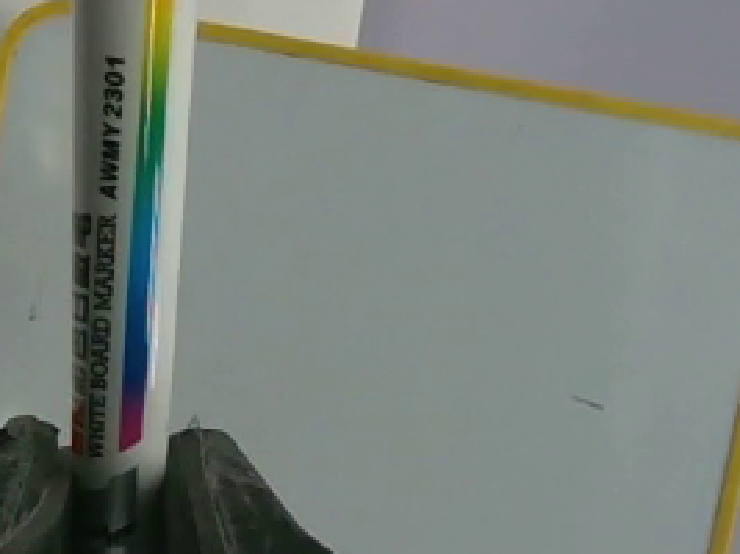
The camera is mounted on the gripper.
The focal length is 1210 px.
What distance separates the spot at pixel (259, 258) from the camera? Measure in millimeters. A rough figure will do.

Close to 415 mm.

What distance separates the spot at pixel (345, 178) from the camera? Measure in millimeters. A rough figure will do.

Close to 419 mm.

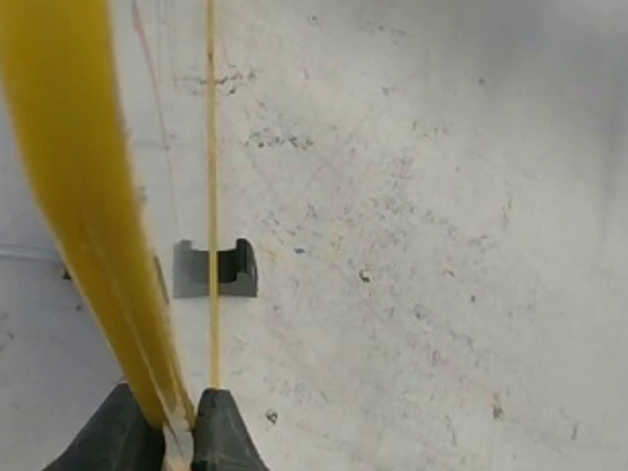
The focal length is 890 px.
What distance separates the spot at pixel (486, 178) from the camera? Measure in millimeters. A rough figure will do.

Close to 432 mm.

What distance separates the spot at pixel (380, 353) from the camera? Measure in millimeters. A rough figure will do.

Close to 366 mm.

